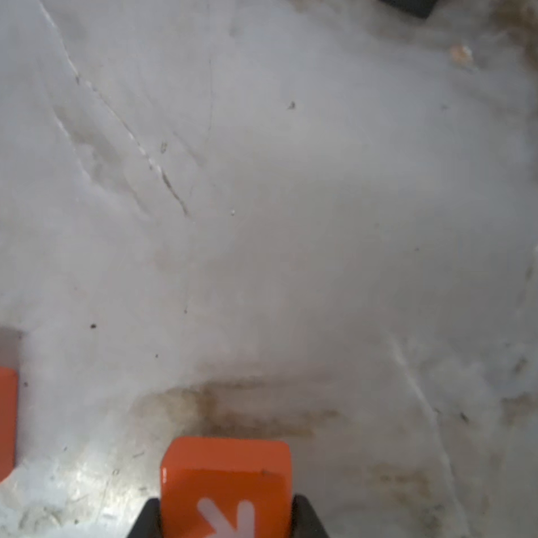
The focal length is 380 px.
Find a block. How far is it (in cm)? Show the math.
Pixel: (225, 481)
Opposite edges: (161, 517), (290, 523)
Size in the image = sqrt((290 - 161)^2 + (523 - 517)^2) = 129 px
Real size: about 2.9 cm
Distance = focal length * real size / size in the image = 380 * 2.9 / 129 = 8.5 cm
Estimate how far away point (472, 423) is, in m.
0.098
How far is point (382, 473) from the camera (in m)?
0.101
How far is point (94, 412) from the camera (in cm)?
11.1
